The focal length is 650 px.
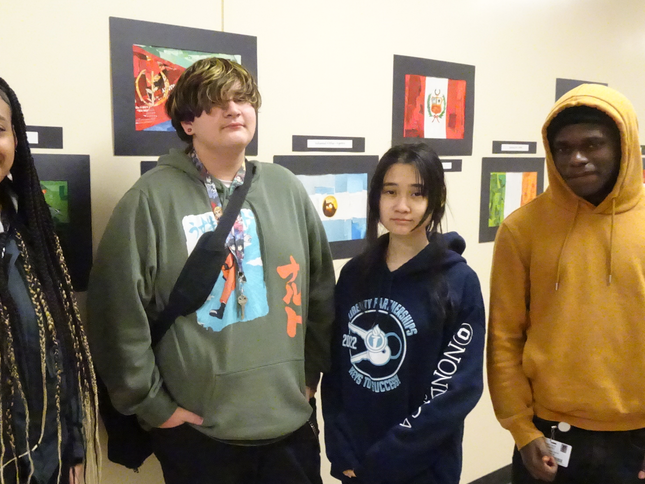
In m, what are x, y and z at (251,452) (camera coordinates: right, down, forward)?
(-0.18, 0.52, 1.59)

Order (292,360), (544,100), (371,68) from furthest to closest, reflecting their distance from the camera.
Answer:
(544,100) > (371,68) > (292,360)

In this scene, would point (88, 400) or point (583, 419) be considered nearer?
point (88, 400)

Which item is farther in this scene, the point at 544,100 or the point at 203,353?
the point at 544,100

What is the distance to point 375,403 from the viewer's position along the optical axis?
1561mm

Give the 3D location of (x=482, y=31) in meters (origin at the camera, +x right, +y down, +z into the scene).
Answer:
(0.64, -0.85, 2.76)

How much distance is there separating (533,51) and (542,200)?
60.8 inches

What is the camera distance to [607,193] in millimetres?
1599

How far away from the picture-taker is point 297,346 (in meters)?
1.61

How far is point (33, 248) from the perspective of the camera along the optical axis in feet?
4.20

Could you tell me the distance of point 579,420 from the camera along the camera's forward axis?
5.28ft

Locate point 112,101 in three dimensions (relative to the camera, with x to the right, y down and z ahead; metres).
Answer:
(-0.55, -0.37, 1.68)

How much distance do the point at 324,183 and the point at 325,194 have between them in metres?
0.04

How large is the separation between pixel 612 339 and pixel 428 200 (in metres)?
0.53

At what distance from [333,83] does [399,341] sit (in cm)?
102

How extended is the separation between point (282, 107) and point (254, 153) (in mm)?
191

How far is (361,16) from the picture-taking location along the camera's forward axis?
228cm

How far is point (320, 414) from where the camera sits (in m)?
2.34

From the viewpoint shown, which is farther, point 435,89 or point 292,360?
point 435,89

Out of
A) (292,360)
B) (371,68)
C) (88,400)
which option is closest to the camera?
(88,400)

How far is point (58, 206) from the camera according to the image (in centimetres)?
159

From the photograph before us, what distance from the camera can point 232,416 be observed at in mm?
1483

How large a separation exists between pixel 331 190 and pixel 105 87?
0.87 metres
